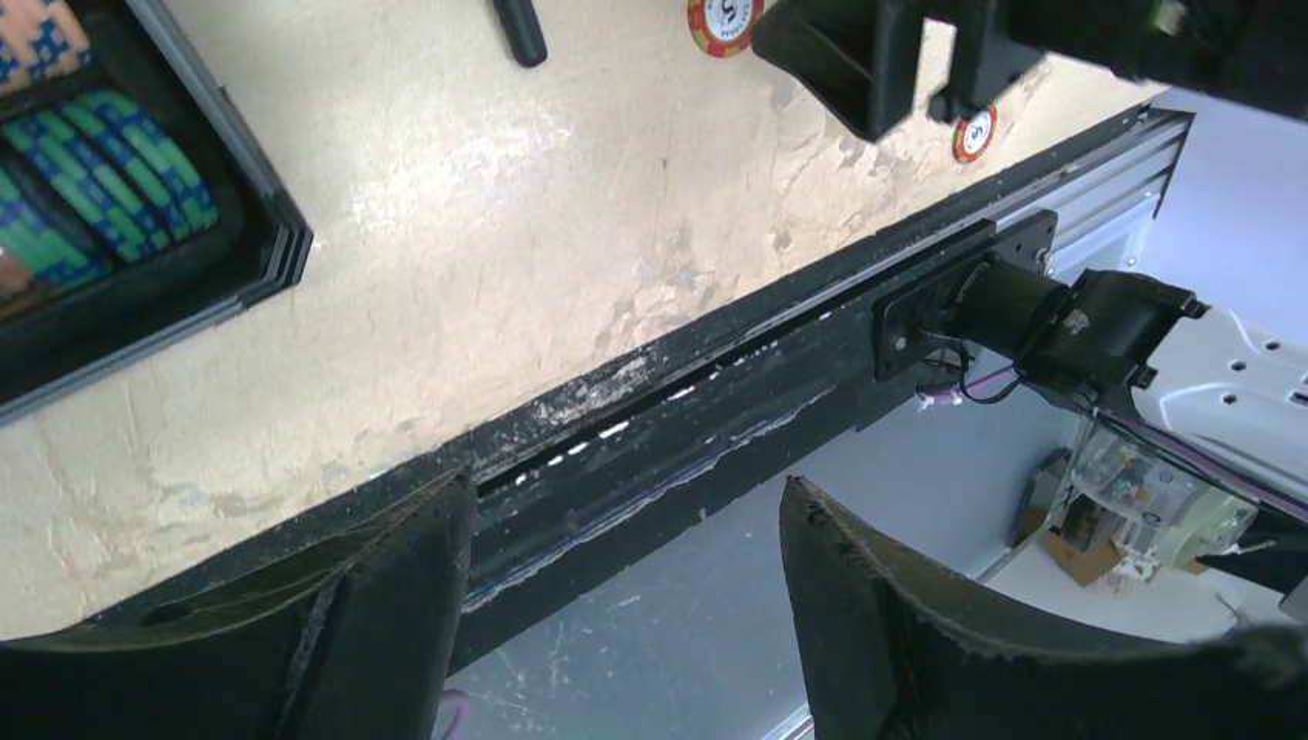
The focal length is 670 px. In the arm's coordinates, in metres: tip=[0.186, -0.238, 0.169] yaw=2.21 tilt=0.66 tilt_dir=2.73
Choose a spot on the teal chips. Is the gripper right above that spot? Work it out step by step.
Teal chips: at (107, 170)
Spot straight below the gripper: (414, 262)
Error right in the picture ≈ -0.080 m
Error up in the picture ≈ 0.055 m
Picture right, in the arm's axes = (cos(yaw), sin(yaw)) = (cos(2.21), sin(2.21)) = (-0.597, 0.803)
Picture up, in the arm's axes = (-sin(yaw), cos(yaw)) = (-0.803, -0.597)
Move = error right · picture right + error up · picture up = -0.080 · (-0.597, 0.803) + 0.055 · (-0.803, -0.597) = (0.004, -0.097) m
Target = tip + move = (0.186, -0.238) + (0.004, -0.097) = (0.190, -0.335) m
Distance to move = √(0.004² + (-0.097)²) = 0.097 m
Lined up (within 0.02 m)? 0.097 ≥ 0.02, so no
